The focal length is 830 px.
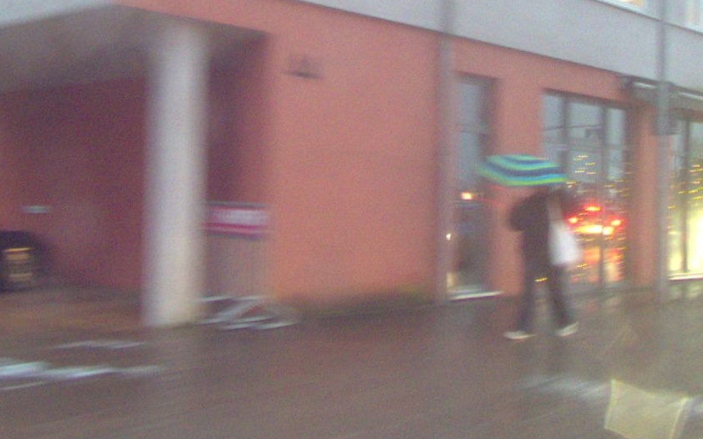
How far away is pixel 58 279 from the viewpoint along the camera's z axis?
12.3 meters

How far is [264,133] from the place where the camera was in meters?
8.87

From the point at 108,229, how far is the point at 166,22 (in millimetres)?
4707

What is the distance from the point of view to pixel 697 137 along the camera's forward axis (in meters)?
16.2

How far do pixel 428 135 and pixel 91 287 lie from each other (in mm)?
5037

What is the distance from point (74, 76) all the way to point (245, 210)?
5016mm

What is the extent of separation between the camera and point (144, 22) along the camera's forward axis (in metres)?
8.24

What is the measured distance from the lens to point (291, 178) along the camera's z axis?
8956 millimetres

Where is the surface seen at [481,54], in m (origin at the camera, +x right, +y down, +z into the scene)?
(1.67, -2.11, 11.30)

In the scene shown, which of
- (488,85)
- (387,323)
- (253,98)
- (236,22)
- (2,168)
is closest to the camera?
(236,22)

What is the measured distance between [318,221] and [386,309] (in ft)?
4.50

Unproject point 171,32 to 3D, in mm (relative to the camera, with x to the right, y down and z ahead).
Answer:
(-1784, -1793, 8005)

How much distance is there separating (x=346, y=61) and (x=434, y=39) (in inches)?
61.5

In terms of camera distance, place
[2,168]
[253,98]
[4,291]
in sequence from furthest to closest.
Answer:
[2,168], [4,291], [253,98]

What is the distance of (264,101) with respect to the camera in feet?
29.0

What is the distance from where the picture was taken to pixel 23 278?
36.1 ft

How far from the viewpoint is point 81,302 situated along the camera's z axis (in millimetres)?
9690

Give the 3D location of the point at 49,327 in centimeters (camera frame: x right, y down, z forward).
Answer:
(-294, 102, 773)

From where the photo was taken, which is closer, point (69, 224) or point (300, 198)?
point (300, 198)

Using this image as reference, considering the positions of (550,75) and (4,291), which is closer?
(4,291)

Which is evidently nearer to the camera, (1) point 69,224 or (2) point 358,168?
(2) point 358,168

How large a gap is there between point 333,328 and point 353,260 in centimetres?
163

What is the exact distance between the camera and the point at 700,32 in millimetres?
15683
